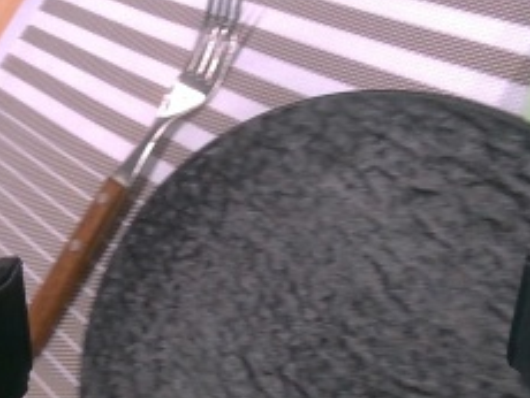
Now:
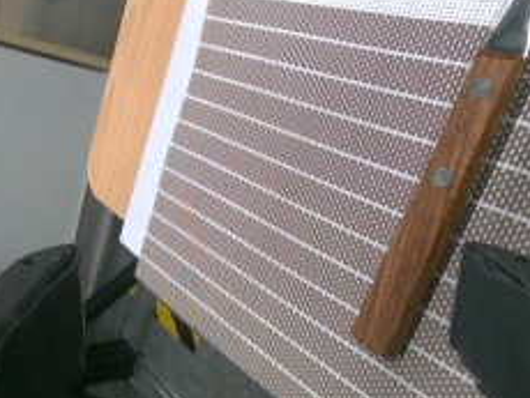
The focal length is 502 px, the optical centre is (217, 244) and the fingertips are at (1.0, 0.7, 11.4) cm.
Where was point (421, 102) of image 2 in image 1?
[81, 195]
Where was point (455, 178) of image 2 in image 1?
[80, 247]
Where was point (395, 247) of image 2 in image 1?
[43, 283]
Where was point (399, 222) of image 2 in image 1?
[50, 267]
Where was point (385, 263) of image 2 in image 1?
[35, 292]
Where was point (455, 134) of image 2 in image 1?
[85, 222]
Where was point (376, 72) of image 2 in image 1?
[65, 170]
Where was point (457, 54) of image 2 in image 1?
[104, 172]
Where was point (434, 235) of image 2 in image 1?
[64, 280]
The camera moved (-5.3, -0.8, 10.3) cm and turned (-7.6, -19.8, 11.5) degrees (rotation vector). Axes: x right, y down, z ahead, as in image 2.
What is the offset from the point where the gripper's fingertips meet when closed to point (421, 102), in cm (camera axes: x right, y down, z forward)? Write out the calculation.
Match in image 1: (81, 195)
Lens distortion: small
Without the rotation = (81, 195) rotated by (7.6, 19.8, -11.5) degrees = (242, 140)
Parallax in x = 242 − 421 = -179 px
Pixels from centre = 242 − 217 = 25 px
Depth = (focal length × move right − pixels from centre × move ahead) ÷ parallax = (502 × (-5.3) − 25 × 10.3) ÷ (-179) = (-2660.6 − 257.5) ÷ (-179) = -2918.1 ÷ (-179) = 16.3 cm
Right of the camera = (x − centre x) × depth ÷ focal length = (421 − 217) × 16.3 ÷ 502 = 6.6 cm
Down from the camera = (y − centre y) × depth ÷ focal length = (102 − 244) × 16.3 ÷ 502 = -4.6 cm
Offset = (right, down, depth) − fingertips = (6.6, -4.6, 16.3) − (1.0, 0.7, 11.4) = (5.6, -5.3, 4.9) cm
Between the fingers? no
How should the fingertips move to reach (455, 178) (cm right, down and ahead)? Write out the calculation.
Match in image 1: (80, 247)
Lens distortion: small
Without the rotation = (80, 247) rotated by (7.6, 19.8, -11.5) degrees = (252, 190)
Parallax in x = 252 − 455 = -203 px
Pixels from centre = 252 − 217 = 35 px
Depth = (focal length × move right − pixels from centre × move ahead) ÷ parallax = (502 × (-5.3) − 35 × 10.3) ÷ (-203) = (-2660.6 − 360.5) ÷ (-203) = -3021.1 ÷ (-203) = 14.9 cm
Right of the camera = (x − centre x) × depth ÷ focal length = (455 − 217) × 14.9 ÷ 502 = 7.1 cm
Down from the camera = (y − centre y) × depth ÷ focal length = (178 − 244) × 14.9 ÷ 502 = -2.0 cm
Offset = (right, down, depth) − fingertips = (7.1, -2.0, 14.9) − (1.0, 0.7, 11.4) = (6.1, -2.7, 3.5) cm
Between the fingers? no
